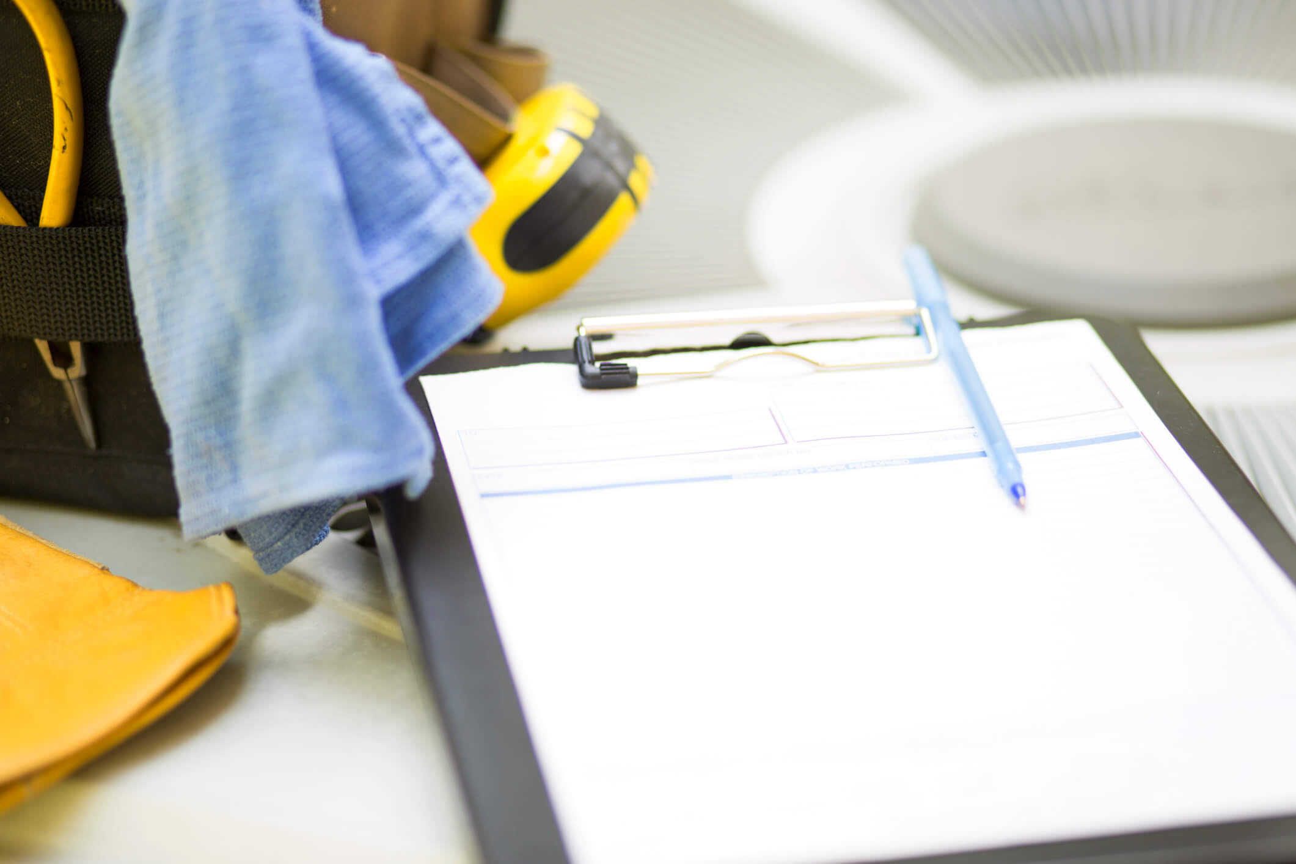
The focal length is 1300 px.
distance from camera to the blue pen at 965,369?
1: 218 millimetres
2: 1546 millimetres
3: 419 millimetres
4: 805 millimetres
3
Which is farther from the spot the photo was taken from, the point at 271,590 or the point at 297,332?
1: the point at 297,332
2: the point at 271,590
2
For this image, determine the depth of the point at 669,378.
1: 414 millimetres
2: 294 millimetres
1
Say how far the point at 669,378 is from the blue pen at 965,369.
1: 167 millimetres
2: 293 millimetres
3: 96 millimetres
3
